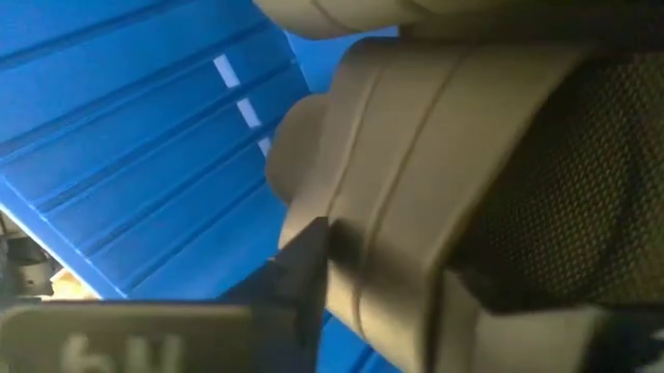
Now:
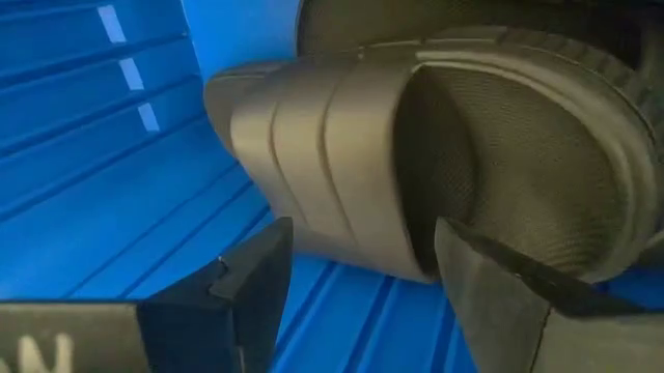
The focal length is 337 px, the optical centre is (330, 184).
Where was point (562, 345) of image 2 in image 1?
on the gripper
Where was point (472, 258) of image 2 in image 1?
on the gripper
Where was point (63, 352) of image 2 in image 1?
on the gripper
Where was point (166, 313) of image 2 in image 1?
on the gripper
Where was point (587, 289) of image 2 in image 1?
on the gripper
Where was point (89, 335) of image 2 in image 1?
on the gripper
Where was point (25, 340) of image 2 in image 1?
on the gripper
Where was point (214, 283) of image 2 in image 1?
on the gripper
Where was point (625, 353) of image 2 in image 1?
on the gripper
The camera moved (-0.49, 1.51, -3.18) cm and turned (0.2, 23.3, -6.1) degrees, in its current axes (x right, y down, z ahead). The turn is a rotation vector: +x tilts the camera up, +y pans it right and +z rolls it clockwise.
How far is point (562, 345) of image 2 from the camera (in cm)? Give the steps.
Match in image 1: it moves with the camera, so can't triangulate
Depth by eye ≈ 5.5 cm
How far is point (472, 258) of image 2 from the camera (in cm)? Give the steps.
Match in image 1: it moves with the camera, so can't triangulate
Depth by eye ≈ 8.2 cm
